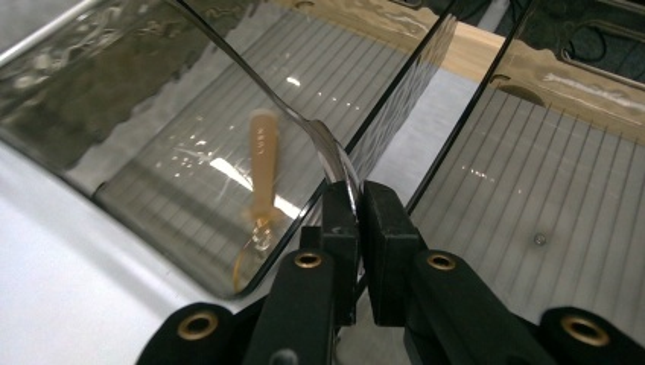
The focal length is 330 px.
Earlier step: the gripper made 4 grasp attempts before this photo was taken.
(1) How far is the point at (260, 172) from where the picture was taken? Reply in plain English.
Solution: It's about 22.7 cm away.
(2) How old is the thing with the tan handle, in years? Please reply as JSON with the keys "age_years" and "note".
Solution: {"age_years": null, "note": "The photo can't show how old it is."}
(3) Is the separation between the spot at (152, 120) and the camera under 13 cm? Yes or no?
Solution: No
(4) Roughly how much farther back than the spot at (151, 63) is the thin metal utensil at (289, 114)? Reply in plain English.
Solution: About 3.4 cm further away.
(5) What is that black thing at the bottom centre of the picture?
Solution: The gripper's jaws
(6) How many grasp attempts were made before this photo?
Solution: 4 attempts
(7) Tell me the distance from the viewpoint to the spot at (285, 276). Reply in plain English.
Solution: 6.5 cm or so.
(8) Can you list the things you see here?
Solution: I can see a black gripper, a shiny metal utensil, a tan-handled item, clear-sided containers, and a white surface.
